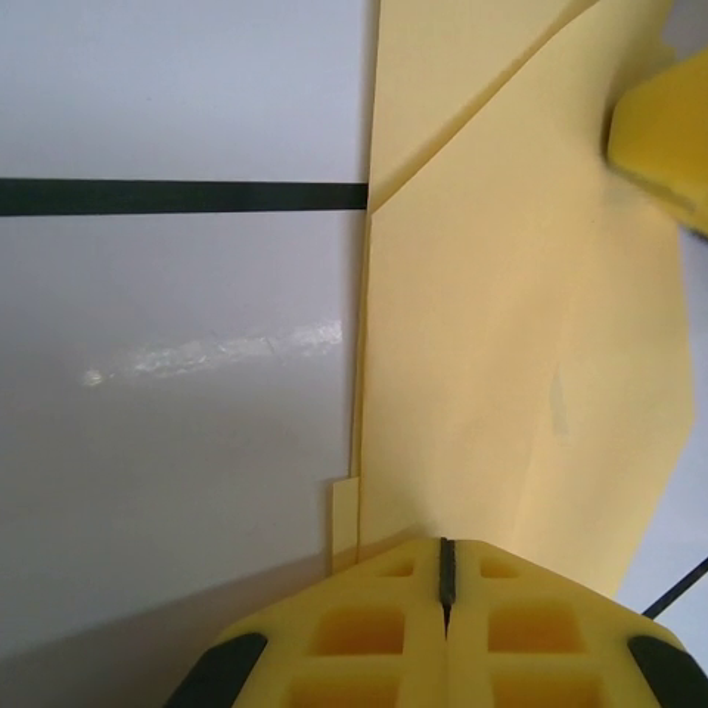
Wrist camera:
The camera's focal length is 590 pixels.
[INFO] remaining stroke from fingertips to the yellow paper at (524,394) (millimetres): 27
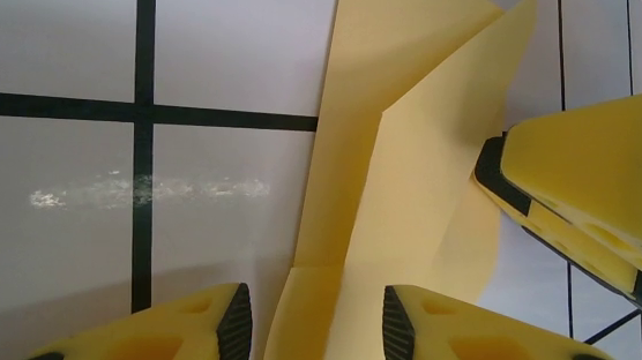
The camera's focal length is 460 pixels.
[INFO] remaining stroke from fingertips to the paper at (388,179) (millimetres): 42
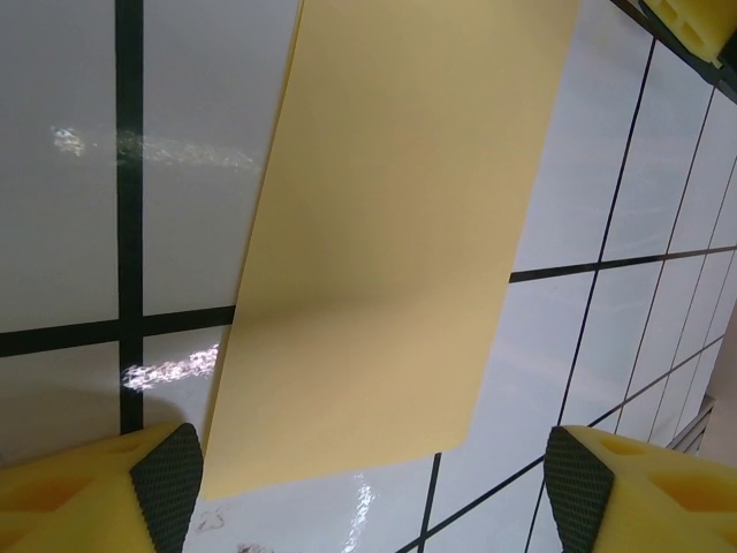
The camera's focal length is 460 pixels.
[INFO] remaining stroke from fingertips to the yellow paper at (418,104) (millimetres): 51
